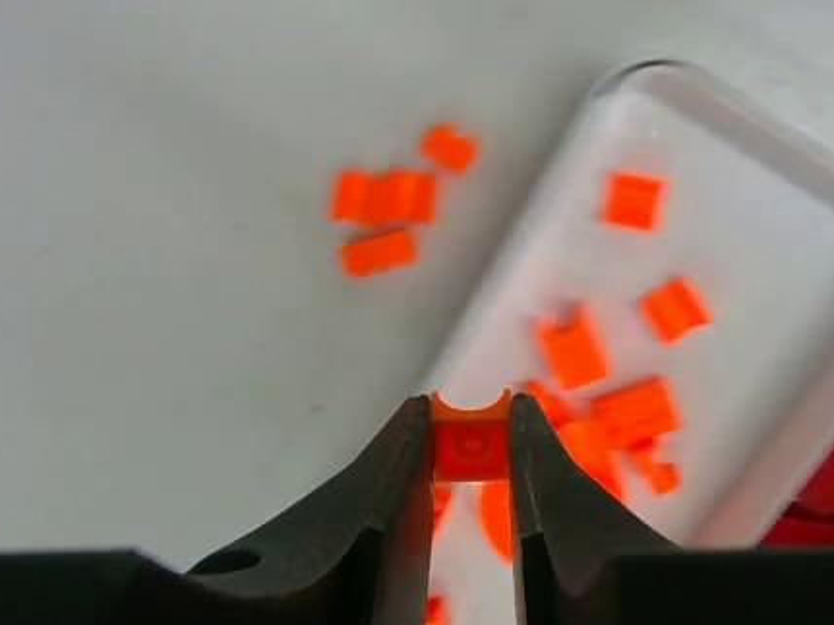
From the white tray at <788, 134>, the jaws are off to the left as seen in the photo.
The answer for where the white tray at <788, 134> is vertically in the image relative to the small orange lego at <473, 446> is up.
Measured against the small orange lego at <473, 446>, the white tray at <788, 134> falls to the right in the image.
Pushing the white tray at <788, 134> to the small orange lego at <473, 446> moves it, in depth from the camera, closer
